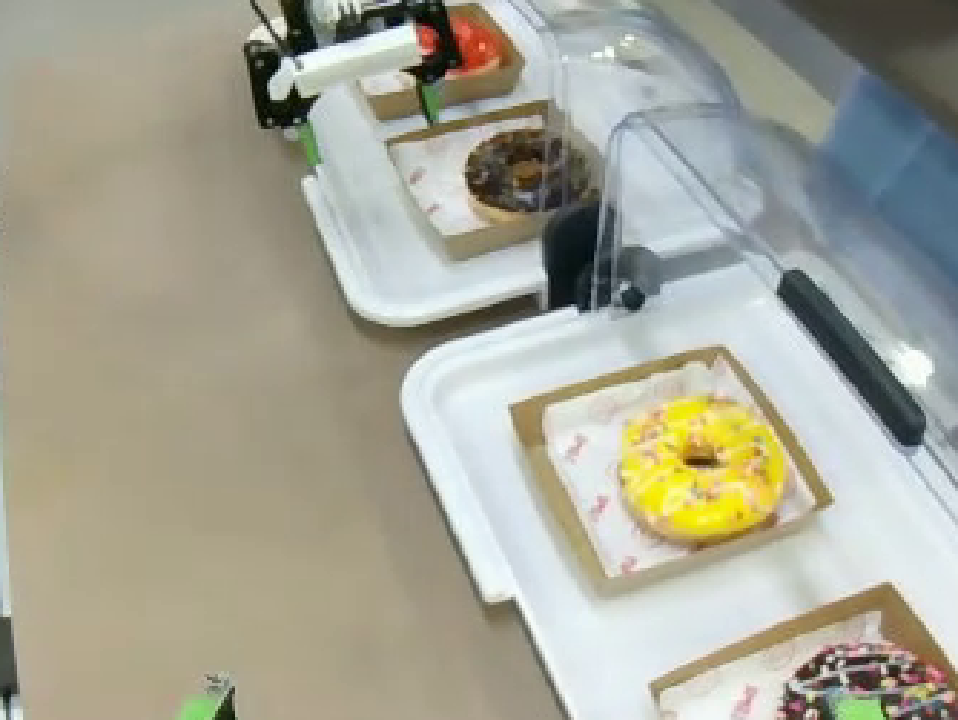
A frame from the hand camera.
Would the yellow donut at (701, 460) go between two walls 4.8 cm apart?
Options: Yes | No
No
